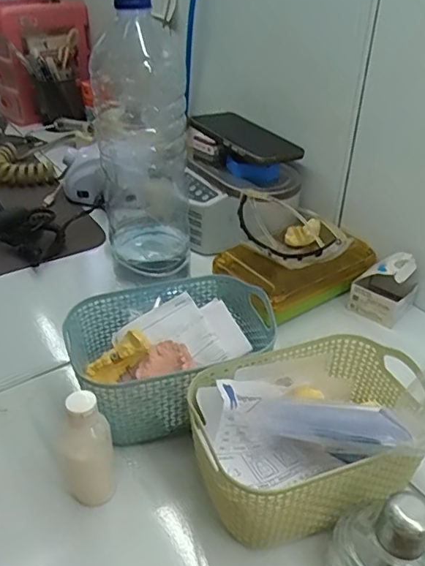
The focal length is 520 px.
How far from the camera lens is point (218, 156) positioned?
67.4cm

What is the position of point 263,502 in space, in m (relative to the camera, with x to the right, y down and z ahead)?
(0.031, 0.134, 0.318)

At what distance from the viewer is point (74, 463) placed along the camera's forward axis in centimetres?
37.0

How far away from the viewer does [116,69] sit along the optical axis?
1.573 ft

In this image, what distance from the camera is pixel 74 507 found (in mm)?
478

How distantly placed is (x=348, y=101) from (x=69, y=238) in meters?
0.379

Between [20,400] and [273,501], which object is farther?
[20,400]

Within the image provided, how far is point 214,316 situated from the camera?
486 millimetres

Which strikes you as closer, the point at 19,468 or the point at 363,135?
the point at 19,468

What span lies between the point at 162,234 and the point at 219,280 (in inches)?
4.76

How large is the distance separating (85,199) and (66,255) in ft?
0.473

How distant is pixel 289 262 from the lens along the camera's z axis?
1.835 ft

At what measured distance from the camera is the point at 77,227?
69.7 cm

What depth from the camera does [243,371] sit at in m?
0.411

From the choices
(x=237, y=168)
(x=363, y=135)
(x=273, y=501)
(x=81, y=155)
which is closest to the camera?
(x=273, y=501)

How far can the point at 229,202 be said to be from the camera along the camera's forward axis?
646 millimetres

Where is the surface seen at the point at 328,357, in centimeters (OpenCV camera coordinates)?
(9.7, 6.3, 44.1)

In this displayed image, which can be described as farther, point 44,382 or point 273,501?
point 44,382

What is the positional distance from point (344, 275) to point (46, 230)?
0.392 m

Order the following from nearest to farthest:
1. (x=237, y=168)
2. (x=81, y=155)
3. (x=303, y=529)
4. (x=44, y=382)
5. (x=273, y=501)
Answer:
(x=273, y=501)
(x=303, y=529)
(x=44, y=382)
(x=237, y=168)
(x=81, y=155)

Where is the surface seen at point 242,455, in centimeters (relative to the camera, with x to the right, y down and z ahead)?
(2.2, 12.7, 38.5)

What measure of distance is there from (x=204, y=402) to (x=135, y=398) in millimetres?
53

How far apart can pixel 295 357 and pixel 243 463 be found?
0.314 ft
